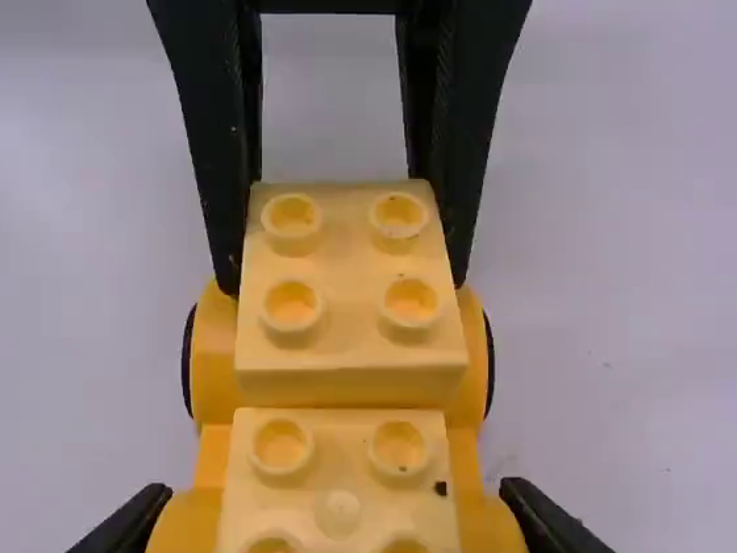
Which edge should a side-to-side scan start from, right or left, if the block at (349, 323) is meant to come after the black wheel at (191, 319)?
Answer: left
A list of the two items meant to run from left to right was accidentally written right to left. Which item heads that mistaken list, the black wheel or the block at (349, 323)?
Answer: the block
